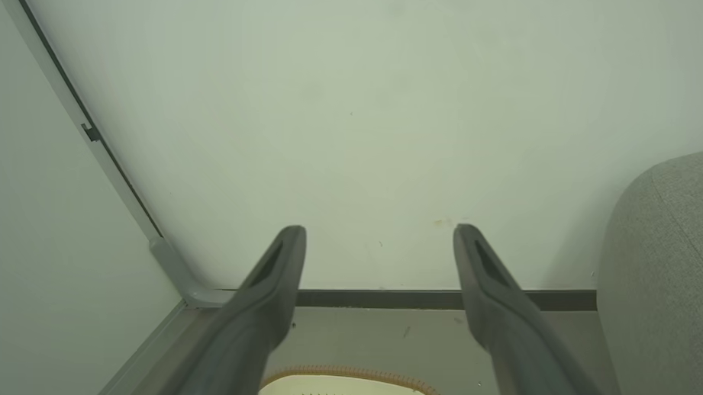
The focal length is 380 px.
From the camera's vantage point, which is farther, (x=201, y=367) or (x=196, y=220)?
(x=196, y=220)

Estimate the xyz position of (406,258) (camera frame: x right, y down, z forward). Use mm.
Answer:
(109, 121, 722)

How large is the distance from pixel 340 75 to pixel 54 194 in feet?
1.881

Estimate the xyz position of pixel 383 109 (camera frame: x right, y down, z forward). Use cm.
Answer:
(5.1, -13.7, 59.0)

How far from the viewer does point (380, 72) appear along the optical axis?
1.848ft

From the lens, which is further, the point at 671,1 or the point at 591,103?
the point at 591,103

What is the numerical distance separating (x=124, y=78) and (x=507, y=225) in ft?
2.423

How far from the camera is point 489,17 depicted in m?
0.476

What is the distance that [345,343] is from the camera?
0.760 metres

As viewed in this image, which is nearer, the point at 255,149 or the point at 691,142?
the point at 691,142

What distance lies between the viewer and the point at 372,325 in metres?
0.776

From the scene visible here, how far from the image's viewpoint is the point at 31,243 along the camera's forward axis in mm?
687

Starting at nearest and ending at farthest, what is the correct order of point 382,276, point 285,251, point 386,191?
point 285,251, point 386,191, point 382,276

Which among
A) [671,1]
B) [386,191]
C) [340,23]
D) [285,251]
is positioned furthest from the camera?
[386,191]

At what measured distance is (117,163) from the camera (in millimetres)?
845

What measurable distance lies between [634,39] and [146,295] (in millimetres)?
998

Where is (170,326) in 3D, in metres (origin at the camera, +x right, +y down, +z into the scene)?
(-0.423, 0.305, 0.899)

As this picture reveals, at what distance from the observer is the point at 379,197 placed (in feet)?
2.206

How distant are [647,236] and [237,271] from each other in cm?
82.3

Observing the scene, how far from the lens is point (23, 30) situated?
71.4 centimetres

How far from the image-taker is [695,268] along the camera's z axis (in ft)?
0.905

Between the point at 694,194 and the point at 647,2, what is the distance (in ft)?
0.770

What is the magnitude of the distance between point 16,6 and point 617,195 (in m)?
1.048
